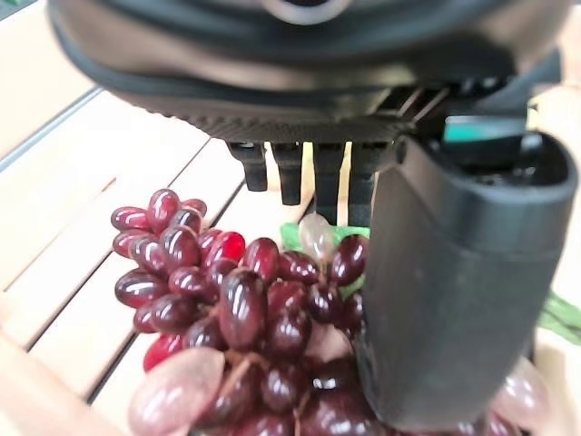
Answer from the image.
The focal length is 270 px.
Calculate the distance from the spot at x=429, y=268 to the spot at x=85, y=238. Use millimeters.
It's about 239 millimeters.
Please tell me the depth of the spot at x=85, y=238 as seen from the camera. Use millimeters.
Looks like 206 millimeters.
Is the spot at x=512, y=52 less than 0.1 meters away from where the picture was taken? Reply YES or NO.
YES
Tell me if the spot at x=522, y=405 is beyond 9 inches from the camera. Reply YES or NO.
NO
